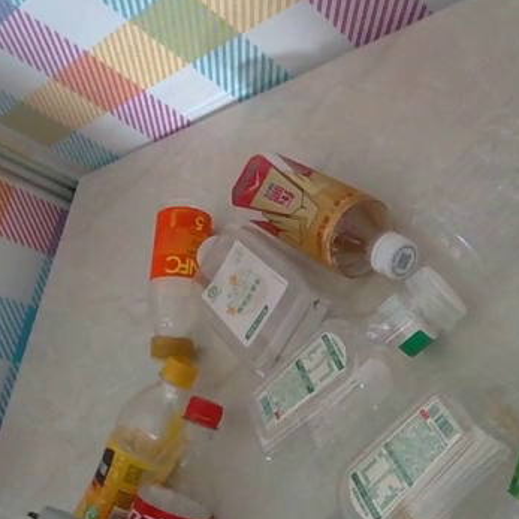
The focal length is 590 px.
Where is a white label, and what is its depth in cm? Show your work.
Pixel: (247, 289)
Endpoints: (224, 323), (263, 262)
Apparent size = sqrt((263 - 224)^2 + (323 - 262)^2) = 72 px
Real size: about 5.9 cm
Distance from the camera = focal length * real size / apparent size = 590 * 5.9 / 72 = 48.3 cm
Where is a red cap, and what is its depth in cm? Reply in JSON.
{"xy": [204, 412], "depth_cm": 46.8}
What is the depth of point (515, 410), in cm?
34.4
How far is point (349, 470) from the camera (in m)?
0.34
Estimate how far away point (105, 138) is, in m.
0.85
